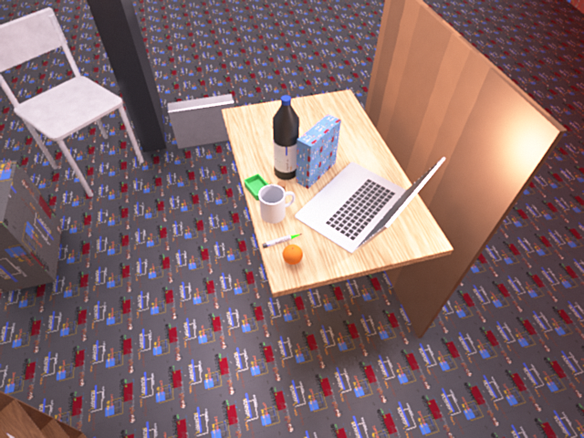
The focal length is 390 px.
### Depth estimate for the tray at pixel (255, 184), please. Measure in feet. Round it.
5

### Tell me which of point (534, 145) and the box at pixel (318, 151) is more distant from the lens.
box at pixel (318, 151)

### How far is point (553, 318) to the box at pixel (318, 151)? Measure in feet. Round it.
5

### Camera-to-point (357, 201) range? Measure in feet. Round it.
4

